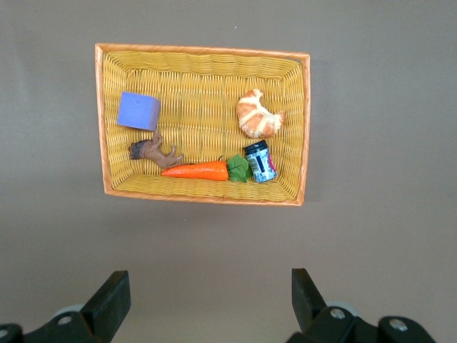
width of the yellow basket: 16 in
